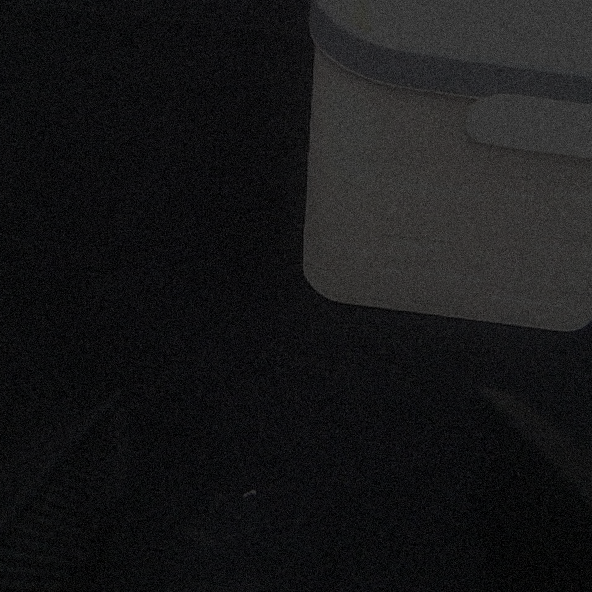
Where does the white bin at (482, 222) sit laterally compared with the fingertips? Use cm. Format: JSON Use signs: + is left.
{"left_cm": -11.0}
